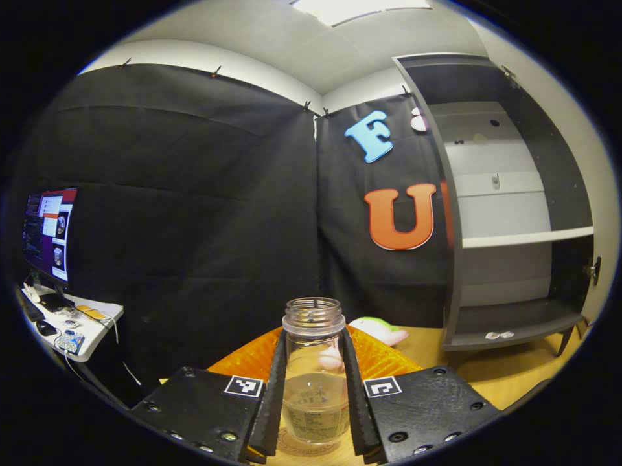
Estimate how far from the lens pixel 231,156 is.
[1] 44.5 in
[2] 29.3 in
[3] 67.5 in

[2]

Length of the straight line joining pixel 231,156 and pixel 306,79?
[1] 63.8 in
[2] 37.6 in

[1]

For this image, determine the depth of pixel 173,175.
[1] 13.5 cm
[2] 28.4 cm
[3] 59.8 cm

[3]

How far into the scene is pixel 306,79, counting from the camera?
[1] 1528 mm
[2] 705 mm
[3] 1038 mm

[1]

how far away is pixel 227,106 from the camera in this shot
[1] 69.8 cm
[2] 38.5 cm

[1]

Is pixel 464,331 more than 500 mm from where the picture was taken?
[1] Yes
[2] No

[2]

